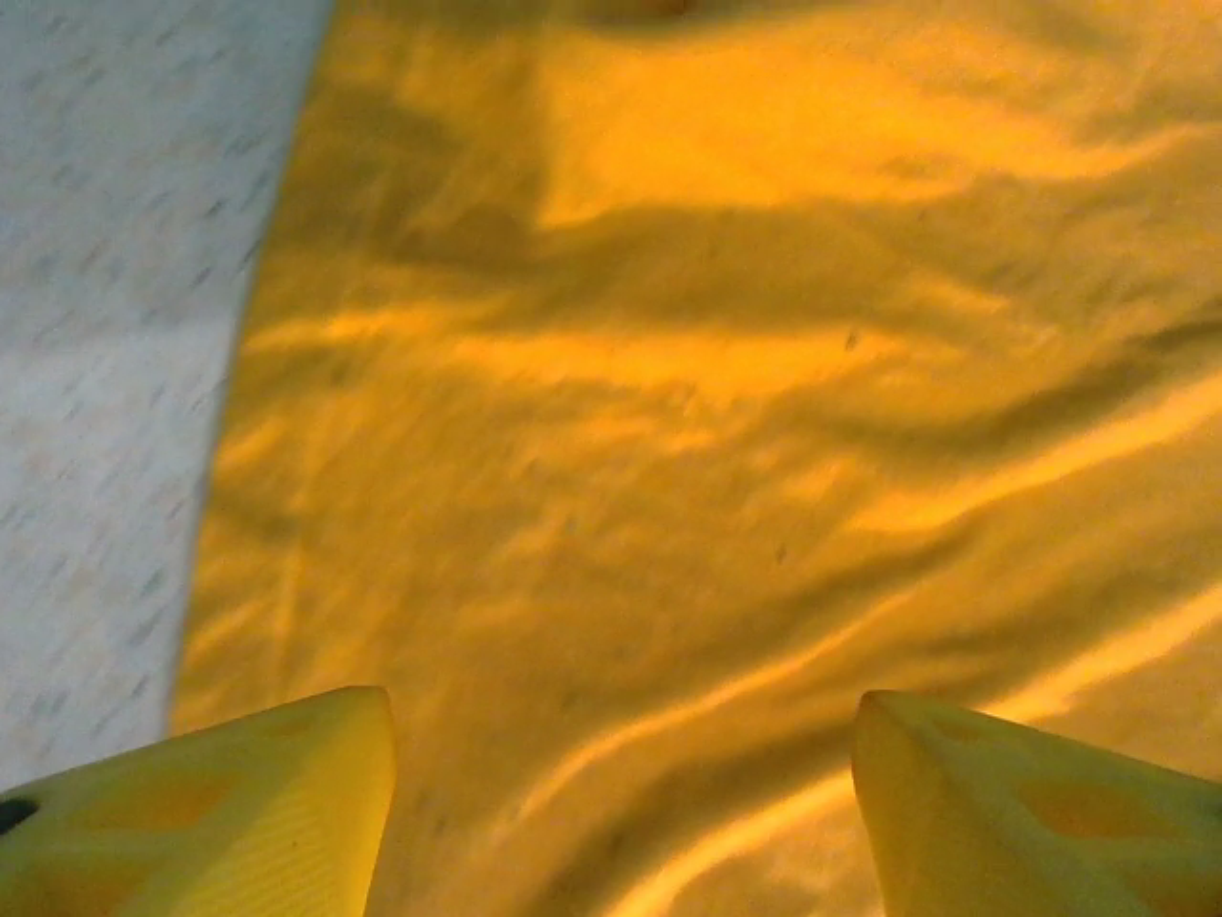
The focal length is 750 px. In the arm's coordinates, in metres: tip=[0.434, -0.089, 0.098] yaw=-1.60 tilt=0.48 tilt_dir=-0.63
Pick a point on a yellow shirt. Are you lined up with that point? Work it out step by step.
Yellow shirt: pixel (724, 423)
Spot straight below the gripper: (524, 580)
Offset right in the image ≈ 0.048 m
Offset up in the image ≈ 0.036 m
Image right, in the arm's axes = (cos(yaw), sin(yaw)) = (cos(-1.60), sin(-1.60)) = (-0.029, -1.000)
Image up, in the arm's axes = (-sin(yaw), cos(yaw)) = (1.000, -0.029)
Move = offset right * image right + offset up * image up = 0.048 * (-0.029, -1.000) + 0.036 * (1.000, -0.029) = (0.035, -0.049) m
Goal = tip + move = (0.434, -0.089) + (0.035, -0.049) = (0.469, -0.138) m
Distance to move = sqrt(0.035^2 + (-0.049)^2) = 0.060 m
Lined up (within 0.02 m)? 0.060 >= 0.02, so no
